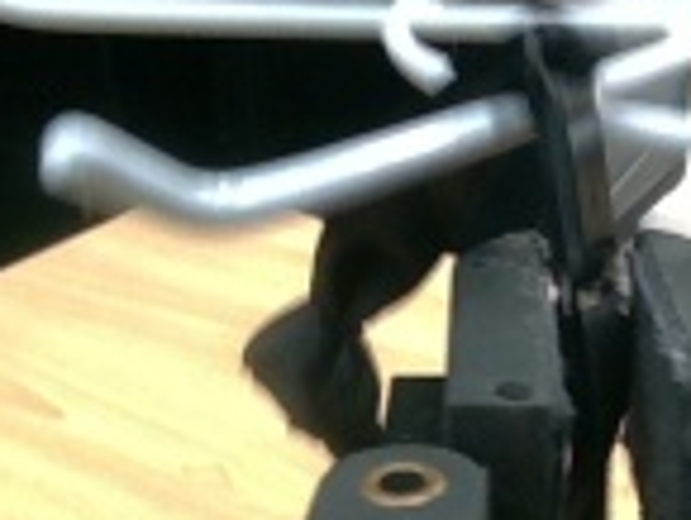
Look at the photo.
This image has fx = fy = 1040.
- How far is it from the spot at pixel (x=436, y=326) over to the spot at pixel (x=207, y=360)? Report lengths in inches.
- 3.9 in or so.
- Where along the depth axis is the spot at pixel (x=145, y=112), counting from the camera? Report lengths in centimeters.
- Estimated at 148.3 cm.
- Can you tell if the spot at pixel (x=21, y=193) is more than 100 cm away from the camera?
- yes
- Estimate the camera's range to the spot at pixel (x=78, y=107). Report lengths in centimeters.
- I'd estimate 139.6 cm.
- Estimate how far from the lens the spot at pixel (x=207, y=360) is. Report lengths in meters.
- Estimated at 0.453 m.
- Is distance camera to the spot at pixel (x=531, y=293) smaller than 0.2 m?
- yes
